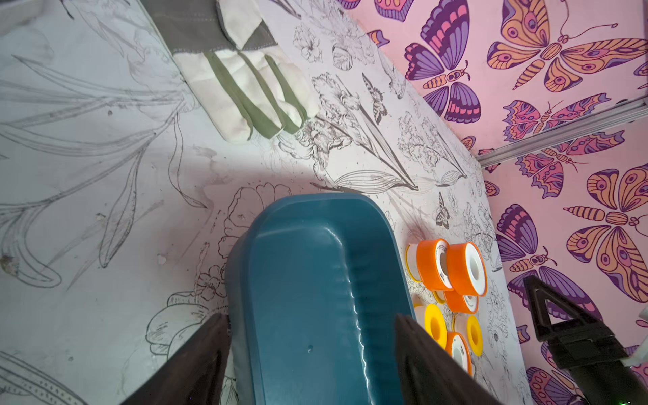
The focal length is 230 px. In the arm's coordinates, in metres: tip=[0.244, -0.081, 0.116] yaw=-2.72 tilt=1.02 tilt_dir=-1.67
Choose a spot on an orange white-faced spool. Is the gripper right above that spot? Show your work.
Orange white-faced spool: pixel (426, 265)
Going straight down, the gripper lands at: (245, 315)
Gap right in the picture: about 0.261 m
Gap up in the picture: about 0.045 m
Picture right, in the arm's axes = (cos(yaw), sin(yaw)) = (cos(-2.72), sin(-2.72)) = (-0.912, -0.409)
Picture up, in the arm's axes = (-sin(yaw), cos(yaw)) = (0.409, -0.912)
Move = gap right * picture right + gap up * picture up = 0.261 * (-0.912, -0.409) + 0.045 * (0.409, -0.912) = (-0.220, -0.148) m
Goal = tip + move = (0.244, -0.081) + (-0.220, -0.148) = (0.024, -0.229) m
Length of the move = sqrt((-0.220)^2 + (-0.148)^2) = 0.265 m
Lined up (within 0.02 m)? 0.265 >= 0.02, so no
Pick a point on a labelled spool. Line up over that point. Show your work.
Labelled spool: pixel (430, 319)
Going straight down, the gripper lands at: (245, 315)
Gap right in the picture: about 0.277 m
Gap up in the picture: about -0.021 m
Picture right, in the arm's axes = (cos(yaw), sin(yaw)) = (cos(-2.72), sin(-2.72)) = (-0.912, -0.409)
Picture up, in the arm's axes = (-sin(yaw), cos(yaw)) = (0.409, -0.912)
Move = gap right * picture right + gap up * picture up = 0.277 * (-0.912, -0.409) + (-0.021) * (0.409, -0.912) = (-0.261, -0.094) m
Goal = tip + move = (0.244, -0.081) + (-0.261, -0.094) = (-0.017, -0.175) m
Length of the move = sqrt((-0.261)^2 + (-0.094)^2) = 0.277 m
Lined up before moving (within 0.02 m)? 0.277 >= 0.02, so no
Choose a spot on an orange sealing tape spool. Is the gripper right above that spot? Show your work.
Orange sealing tape spool: pixel (466, 269)
Going straight down, the gripper lands at: (245, 315)
Gap right in the picture: about 0.287 m
Gap up in the picture: about 0.038 m
Picture right, in the arm's axes = (cos(yaw), sin(yaw)) = (cos(-2.72), sin(-2.72)) = (-0.912, -0.409)
Picture up, in the arm's axes = (-sin(yaw), cos(yaw)) = (0.409, -0.912)
Move = gap right * picture right + gap up * picture up = 0.287 * (-0.912, -0.409) + 0.038 * (0.409, -0.912) = (-0.246, -0.152) m
Goal = tip + move = (0.244, -0.081) + (-0.246, -0.152) = (-0.002, -0.233) m
Length of the move = sqrt((-0.246)^2 + (-0.152)^2) = 0.289 m
Lined up (within 0.02 m)? 0.289 >= 0.02, so no
